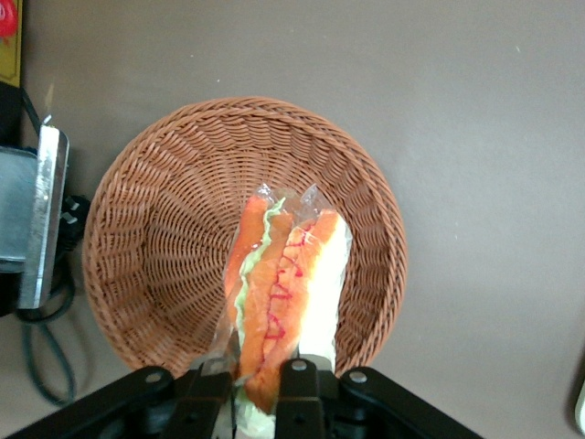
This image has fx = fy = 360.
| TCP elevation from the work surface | 21.0 cm |
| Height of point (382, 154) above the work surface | 0.0 cm |
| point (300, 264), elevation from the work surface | 22.6 cm |
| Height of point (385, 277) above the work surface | 5.4 cm |
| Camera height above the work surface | 36.8 cm |
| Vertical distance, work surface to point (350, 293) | 1.7 cm |
